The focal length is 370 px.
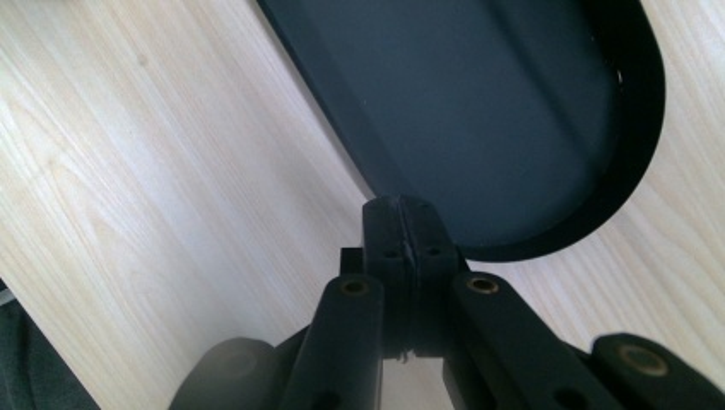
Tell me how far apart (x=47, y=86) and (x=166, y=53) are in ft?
0.237

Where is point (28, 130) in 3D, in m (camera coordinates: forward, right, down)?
(0.216, -0.195, -0.043)

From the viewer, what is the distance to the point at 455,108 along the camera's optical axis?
0.690ft

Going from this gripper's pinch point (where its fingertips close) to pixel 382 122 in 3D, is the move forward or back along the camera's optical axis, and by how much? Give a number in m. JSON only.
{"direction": "forward", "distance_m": 0.099}

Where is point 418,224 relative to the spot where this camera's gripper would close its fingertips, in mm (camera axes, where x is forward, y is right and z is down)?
(-12, 6, -1)

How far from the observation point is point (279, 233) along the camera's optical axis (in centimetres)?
22.2

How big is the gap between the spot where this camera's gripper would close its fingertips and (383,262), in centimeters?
2.9

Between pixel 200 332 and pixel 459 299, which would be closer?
pixel 459 299

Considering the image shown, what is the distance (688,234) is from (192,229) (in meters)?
0.294

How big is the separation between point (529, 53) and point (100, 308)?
0.973ft

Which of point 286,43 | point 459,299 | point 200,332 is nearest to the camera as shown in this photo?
point 459,299

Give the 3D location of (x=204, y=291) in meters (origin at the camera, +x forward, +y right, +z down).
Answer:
(0.227, -0.097, 0.053)

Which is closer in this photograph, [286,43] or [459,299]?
[459,299]

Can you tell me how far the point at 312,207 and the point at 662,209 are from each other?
20.5cm

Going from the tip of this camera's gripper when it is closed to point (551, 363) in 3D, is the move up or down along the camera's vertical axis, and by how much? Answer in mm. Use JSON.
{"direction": "down", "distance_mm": 17}

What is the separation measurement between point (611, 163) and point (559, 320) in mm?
99

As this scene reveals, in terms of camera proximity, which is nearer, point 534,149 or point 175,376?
point 534,149

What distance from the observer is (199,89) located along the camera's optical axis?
21.3 centimetres

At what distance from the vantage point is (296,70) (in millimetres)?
211

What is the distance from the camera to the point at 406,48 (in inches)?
8.11

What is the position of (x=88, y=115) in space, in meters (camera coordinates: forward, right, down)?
(0.215, -0.160, -0.052)

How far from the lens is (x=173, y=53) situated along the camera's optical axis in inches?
8.34

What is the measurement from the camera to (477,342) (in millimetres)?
63

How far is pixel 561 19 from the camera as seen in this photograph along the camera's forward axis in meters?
0.202

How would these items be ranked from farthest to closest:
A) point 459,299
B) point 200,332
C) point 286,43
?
1. point 200,332
2. point 286,43
3. point 459,299

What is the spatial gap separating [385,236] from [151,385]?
0.745 feet

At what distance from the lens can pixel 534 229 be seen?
0.219 meters
